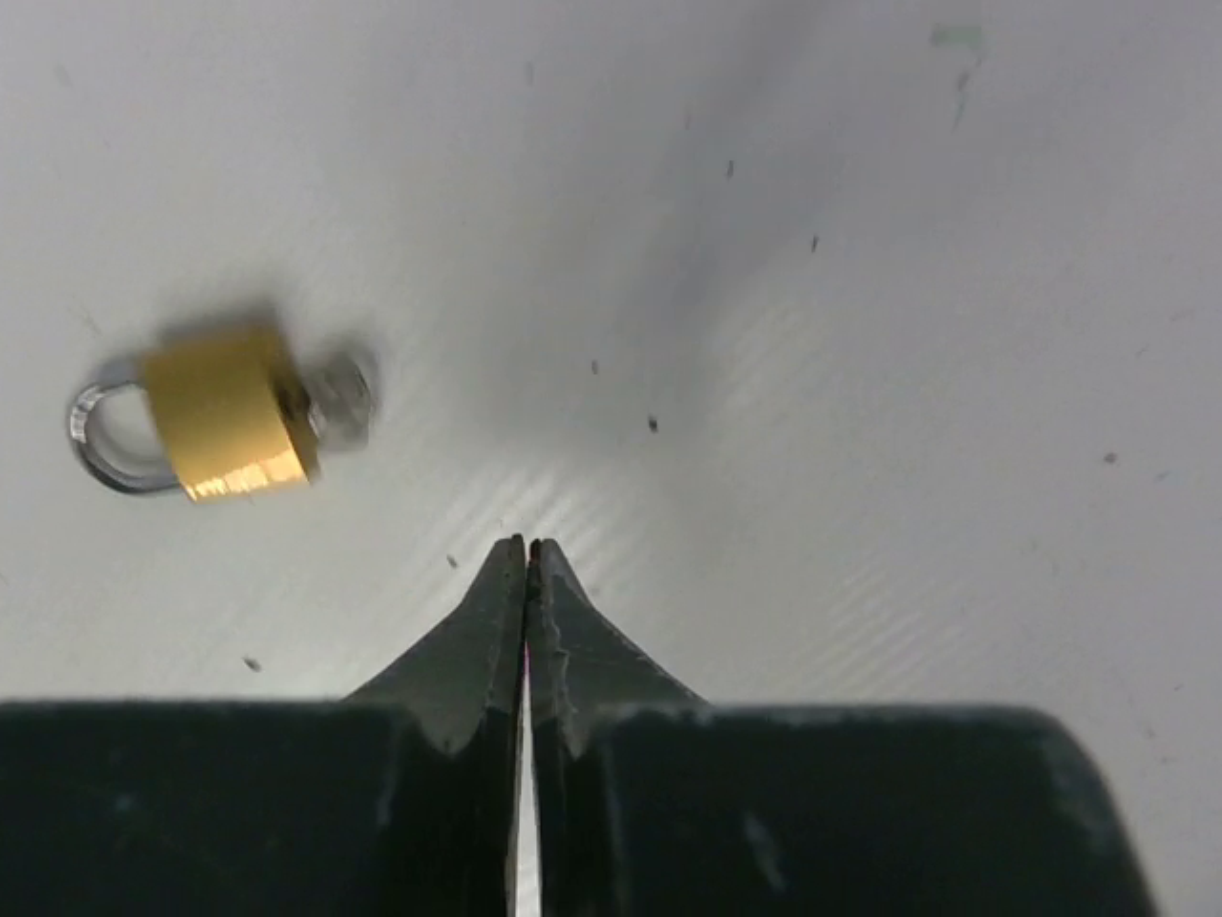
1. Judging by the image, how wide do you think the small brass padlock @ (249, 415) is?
Just about 0.036 m.
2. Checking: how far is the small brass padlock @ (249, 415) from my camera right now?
I'd estimate 0.178 m.
